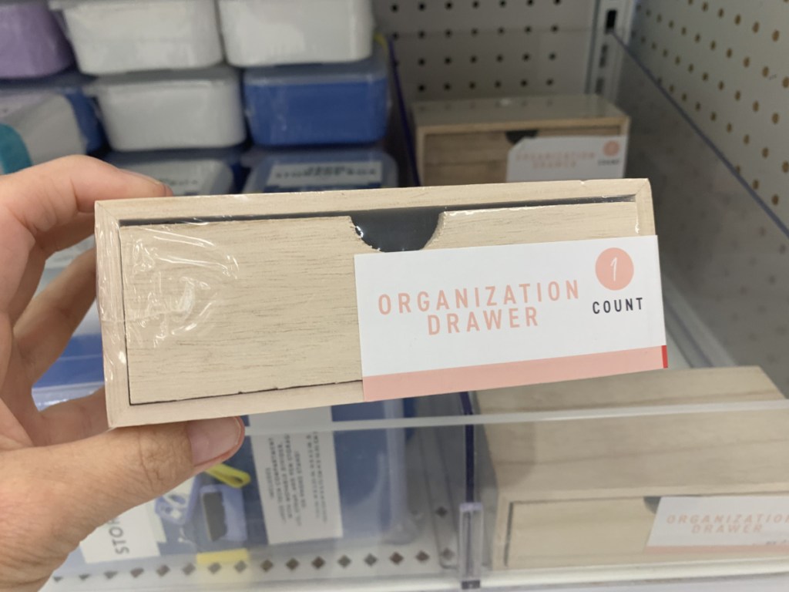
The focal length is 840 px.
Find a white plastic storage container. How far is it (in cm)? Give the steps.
Position in the image: (171, 109)
Edges: (102, 109), (242, 108)
Apparent size = √((242 − 102)² + (109 − 108)²) = 140 px
Actual size ≈ 10.4 cm
Depth = focal length × actual size ÷ apparent size = 840 × 10.4 ÷ 140 = 62.4 cm
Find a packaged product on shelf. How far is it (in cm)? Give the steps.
Position in the image: (340, 295)
Edges: (104, 315), (656, 275)
Apparent size = √((656 − 104)² + (315 − 275)²) = 553 px
Actual size ≈ 21.5 cm
Depth = focal length × actual size ÷ apparent size = 840 × 21.5 ÷ 553 = 32.7 cm
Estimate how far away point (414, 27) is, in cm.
72.5
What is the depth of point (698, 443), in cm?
48.4
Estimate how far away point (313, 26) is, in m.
0.579
